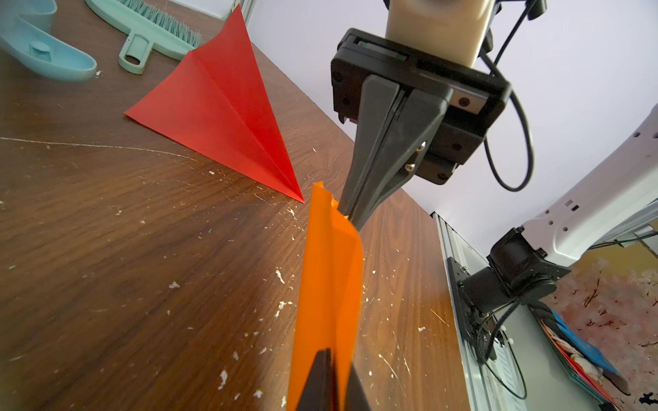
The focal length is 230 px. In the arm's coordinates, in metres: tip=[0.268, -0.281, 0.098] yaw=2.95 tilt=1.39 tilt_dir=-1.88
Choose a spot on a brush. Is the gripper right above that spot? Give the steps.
Brush: at (151, 27)
Going straight down, the gripper lands at: (254, 407)
Offset right in the image ≈ -0.245 m
Offset up in the image ≈ 0.343 m
Image right, in the arm's axes = (cos(yaw), sin(yaw)) = (cos(2.95), sin(2.95)) = (-0.982, 0.190)
Image up, in the arm's axes = (-sin(yaw), cos(yaw)) = (-0.190, -0.982)
Move = offset right * image right + offset up * image up = -0.245 * (-0.982, 0.190) + 0.343 * (-0.190, -0.982) = (0.175, -0.383) m
Goal = tip + move = (0.268, -0.281) + (0.175, -0.383) = (0.443, -0.664) m
Distance to move = sqrt(0.175^2 + (-0.383)^2) = 0.421 m
Lined up (within 0.02 m)? 0.421 >= 0.02, so no
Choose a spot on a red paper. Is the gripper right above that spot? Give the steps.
Red paper: at (209, 107)
Going straight down, the gripper lands at: (254, 407)
Offset right in the image ≈ -0.137 m
Offset up in the image ≈ 0.267 m
Image right, in the arm's axes = (cos(yaw), sin(yaw)) = (cos(2.95), sin(2.95)) = (-0.982, 0.190)
Image up, in the arm's axes = (-sin(yaw), cos(yaw)) = (-0.190, -0.982)
Move = offset right * image right + offset up * image up = -0.137 * (-0.982, 0.190) + 0.267 * (-0.190, -0.982) = (0.084, -0.288) m
Goal = tip + move = (0.268, -0.281) + (0.084, -0.288) = (0.352, -0.569) m
Distance to move = sqrt(0.084^2 + (-0.288)^2) = 0.300 m
Lined up (within 0.02 m)? 0.300 >= 0.02, so no
